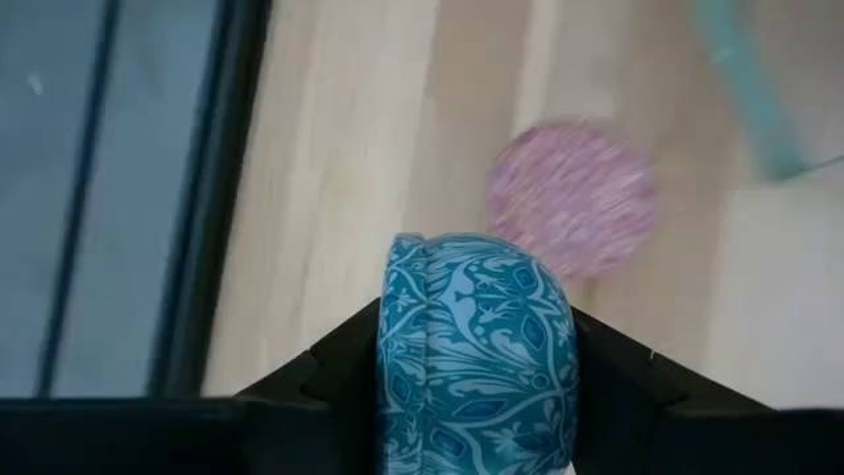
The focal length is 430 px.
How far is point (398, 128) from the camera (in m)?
0.21
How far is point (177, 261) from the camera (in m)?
0.22
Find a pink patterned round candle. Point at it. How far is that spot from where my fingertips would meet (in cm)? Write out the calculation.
Where the fingertips would meet: pixel (465, 316), depth ≈ 11.0 cm
Pink patterned round candle: pixel (570, 193), depth ≈ 15.6 cm
Forward = object depth − fingertip depth = 15.6 − 11.0 = 4.6 cm
Right of the fingertips ≈ 4.3 cm
Down from the fingertips ≈ -3.7 cm
Distance = √(forward² + right² + down²) = √(4.6² + 4.3² + (-3.7)²) = 7.3 cm
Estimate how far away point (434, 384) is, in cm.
7.3
